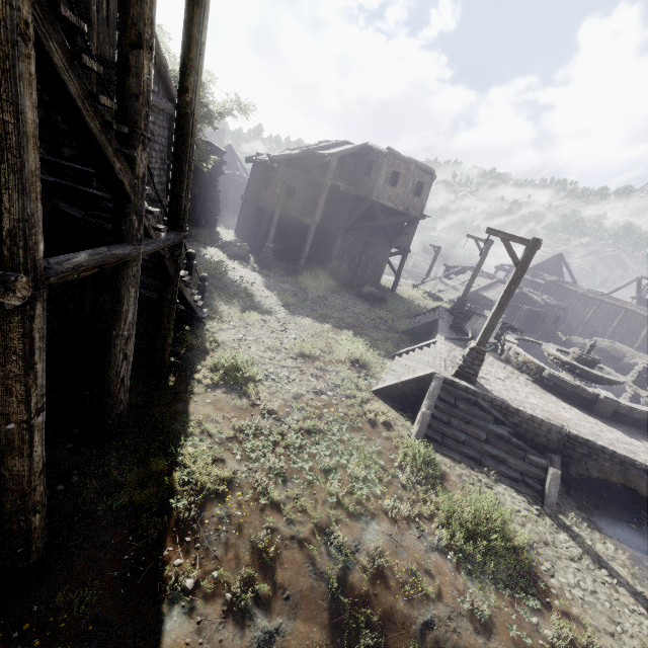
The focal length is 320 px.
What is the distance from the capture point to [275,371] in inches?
414

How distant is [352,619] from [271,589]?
1360 millimetres

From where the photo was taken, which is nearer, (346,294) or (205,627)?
(205,627)

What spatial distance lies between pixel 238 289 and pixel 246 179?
2953 cm

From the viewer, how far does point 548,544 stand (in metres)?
7.39

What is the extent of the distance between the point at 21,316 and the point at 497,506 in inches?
362

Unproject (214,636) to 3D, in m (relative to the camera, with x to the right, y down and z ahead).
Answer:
(-1.52, 4.32, 4.48)

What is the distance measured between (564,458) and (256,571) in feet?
30.7

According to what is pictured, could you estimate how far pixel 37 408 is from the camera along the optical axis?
3.70 metres

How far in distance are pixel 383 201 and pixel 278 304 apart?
10658 mm

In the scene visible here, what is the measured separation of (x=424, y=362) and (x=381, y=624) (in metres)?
8.29

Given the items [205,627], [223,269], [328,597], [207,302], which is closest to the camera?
[205,627]

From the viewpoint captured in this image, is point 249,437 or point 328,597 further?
point 249,437

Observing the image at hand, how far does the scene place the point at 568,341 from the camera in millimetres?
30562

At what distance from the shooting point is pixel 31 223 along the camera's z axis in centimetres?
305

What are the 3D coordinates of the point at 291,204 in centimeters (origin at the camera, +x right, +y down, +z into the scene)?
(-239, -873, 2358)

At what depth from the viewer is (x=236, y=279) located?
16812mm

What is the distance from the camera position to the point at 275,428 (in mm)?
8109

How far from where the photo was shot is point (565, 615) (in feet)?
19.6

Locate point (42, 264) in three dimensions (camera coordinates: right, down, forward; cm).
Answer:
(-288, -61, 331)

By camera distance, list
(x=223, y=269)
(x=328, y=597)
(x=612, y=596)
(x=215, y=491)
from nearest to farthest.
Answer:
(x=328, y=597), (x=215, y=491), (x=612, y=596), (x=223, y=269)

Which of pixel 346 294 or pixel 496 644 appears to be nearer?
pixel 496 644

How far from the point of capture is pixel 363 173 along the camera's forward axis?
22.0 metres
